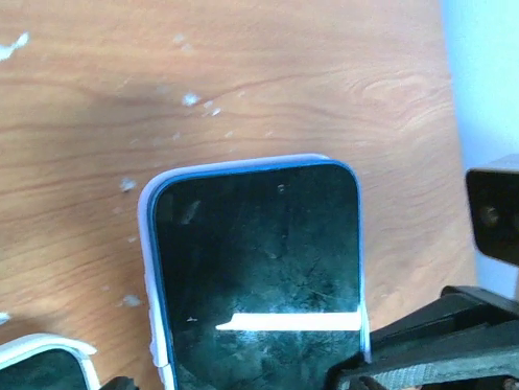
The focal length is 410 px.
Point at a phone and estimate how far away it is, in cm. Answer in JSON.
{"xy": [253, 246], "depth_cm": 13.0}
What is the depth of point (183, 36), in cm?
18.9
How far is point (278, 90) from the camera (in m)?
0.244
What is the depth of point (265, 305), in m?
0.136
